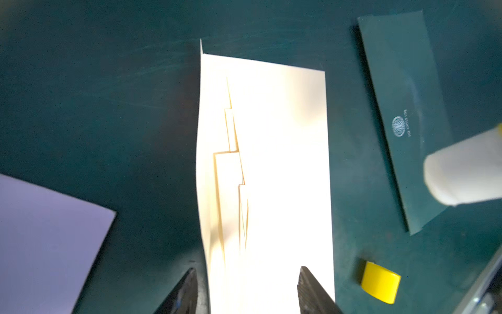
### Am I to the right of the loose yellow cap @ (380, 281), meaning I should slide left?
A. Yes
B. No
B

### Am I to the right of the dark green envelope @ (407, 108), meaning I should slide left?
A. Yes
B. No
B

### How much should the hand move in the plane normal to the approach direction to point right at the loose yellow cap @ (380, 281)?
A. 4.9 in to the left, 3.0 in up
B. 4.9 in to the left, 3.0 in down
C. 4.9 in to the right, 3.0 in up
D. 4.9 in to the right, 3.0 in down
D

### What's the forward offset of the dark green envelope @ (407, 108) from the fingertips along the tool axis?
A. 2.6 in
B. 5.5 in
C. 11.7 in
B

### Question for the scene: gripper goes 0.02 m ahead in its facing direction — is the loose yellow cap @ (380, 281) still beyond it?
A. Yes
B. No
A

